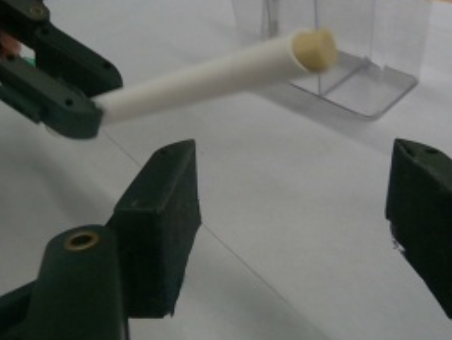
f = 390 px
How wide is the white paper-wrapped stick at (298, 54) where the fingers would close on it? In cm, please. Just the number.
1.1
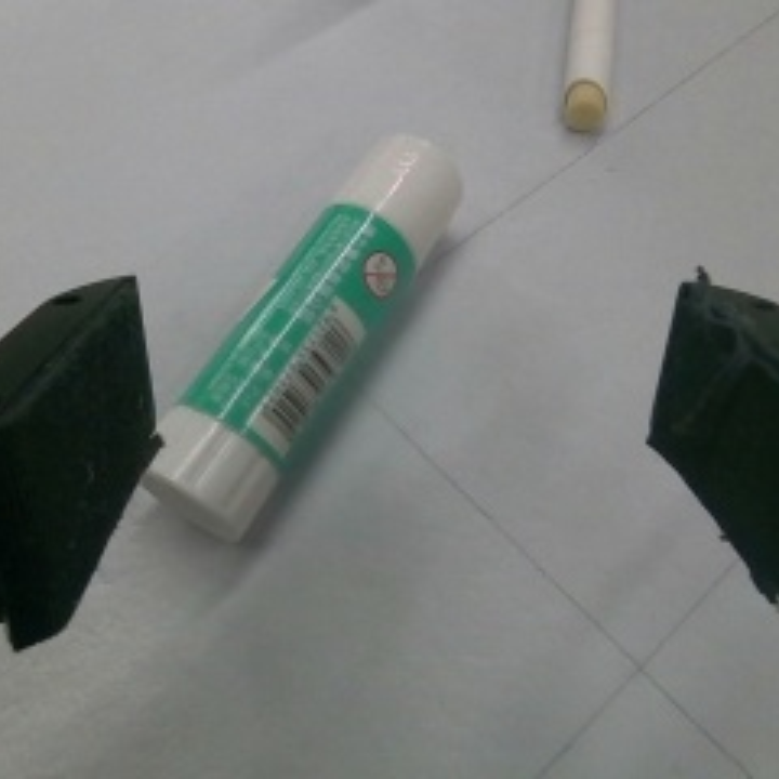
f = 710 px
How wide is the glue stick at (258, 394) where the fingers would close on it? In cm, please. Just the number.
2.3
